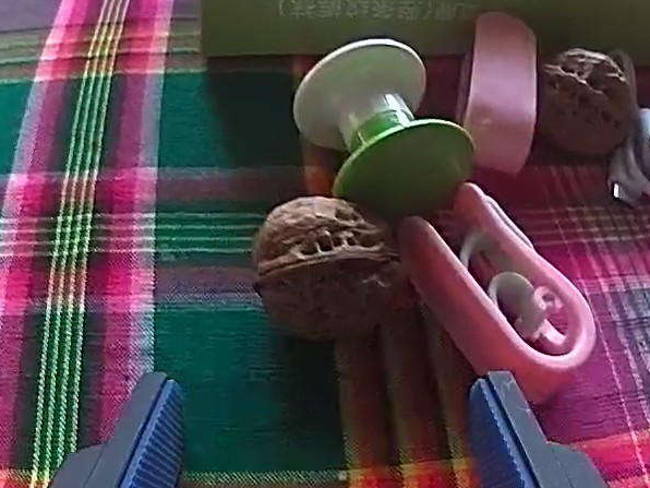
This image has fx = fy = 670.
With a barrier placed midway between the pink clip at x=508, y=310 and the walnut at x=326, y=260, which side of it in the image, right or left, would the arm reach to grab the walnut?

left

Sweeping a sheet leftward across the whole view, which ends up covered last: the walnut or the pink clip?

the walnut

